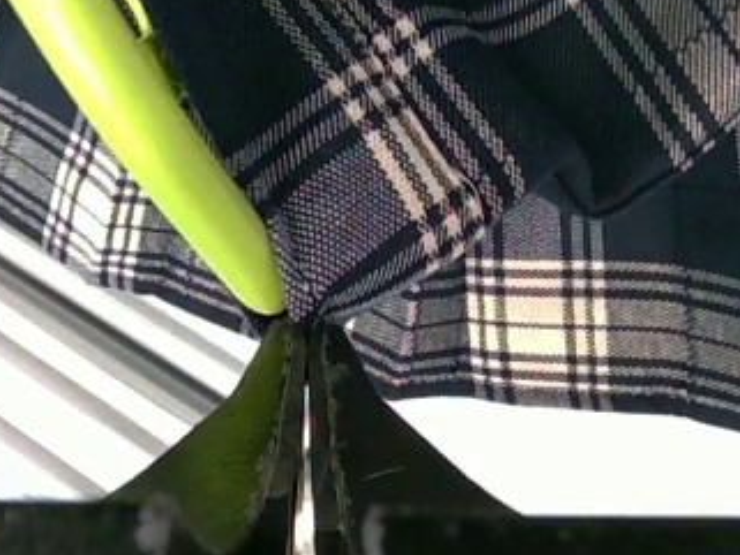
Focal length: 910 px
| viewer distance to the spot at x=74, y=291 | 31.8 cm |
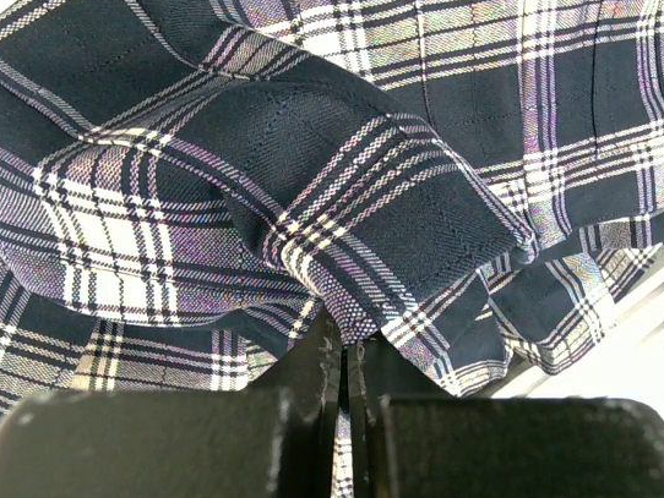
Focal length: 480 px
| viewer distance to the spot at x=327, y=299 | 11.4 cm |
